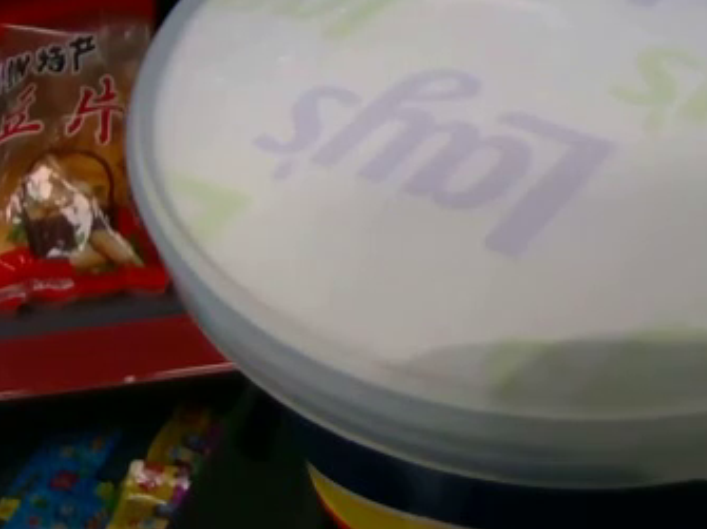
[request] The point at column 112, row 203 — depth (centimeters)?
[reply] 44.6 centimeters.
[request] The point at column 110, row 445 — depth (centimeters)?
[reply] 88.3 centimeters.
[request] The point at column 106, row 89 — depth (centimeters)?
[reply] 47.8 centimeters.
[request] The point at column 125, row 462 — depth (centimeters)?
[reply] 85.8 centimeters.
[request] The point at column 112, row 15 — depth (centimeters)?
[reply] 50.7 centimeters.
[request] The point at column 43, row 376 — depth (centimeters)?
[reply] 43.9 centimeters.
